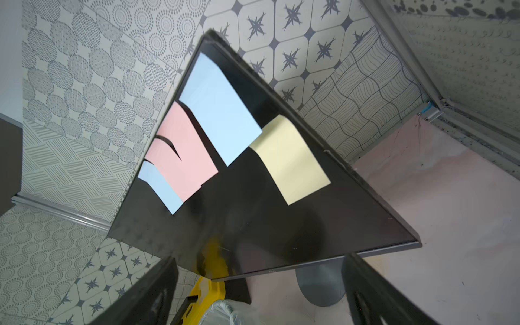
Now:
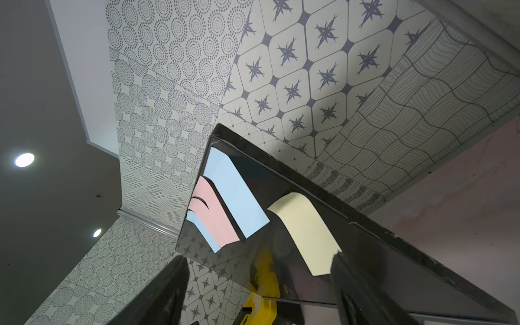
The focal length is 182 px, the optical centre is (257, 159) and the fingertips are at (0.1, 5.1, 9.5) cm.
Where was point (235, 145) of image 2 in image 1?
[229, 53]
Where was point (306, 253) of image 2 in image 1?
[285, 184]
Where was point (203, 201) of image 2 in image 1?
[168, 143]
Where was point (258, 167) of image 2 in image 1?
[250, 83]
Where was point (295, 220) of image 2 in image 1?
[277, 152]
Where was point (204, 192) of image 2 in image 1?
[173, 127]
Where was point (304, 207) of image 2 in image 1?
[289, 133]
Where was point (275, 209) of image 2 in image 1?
[258, 143]
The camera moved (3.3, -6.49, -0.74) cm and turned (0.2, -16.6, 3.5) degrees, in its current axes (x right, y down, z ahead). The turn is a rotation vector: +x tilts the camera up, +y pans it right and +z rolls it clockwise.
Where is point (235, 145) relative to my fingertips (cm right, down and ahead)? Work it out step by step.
Match in image 1: (229, 53)
Lens distortion: small
With the camera's turn undone = (229, 53) rotated by (-0.2, 16.6, -3.5) degrees = (276, 55)
Parallax in y = 55 - 145 = -90 px
Pixels from centre = 55 - 159 = -104 px
Depth = (focal length * move down - pixels from centre * move ahead) / parallax = (182 * (-6.49) - (-104) * (-0.74)) / (-90) = (-1181.18 - 76.96) / (-90) = -1258.14 / (-90) = 14.0 cm
Right of the camera = (x - centre x) * depth / focal length = (235 - 257) * 14.0 / 182 = -1.7 cm
Down from the camera = (y - centre y) * depth / focal length = (145 - 159) * 14.0 / 182 = -1.1 cm
Offset = (right, down, depth) - fingertips = (-1.7, -1.1, 14.0) - (0.1, 5.1, 9.5) = (-1.8, -6.2, 4.5) cm
Between the fingers? no
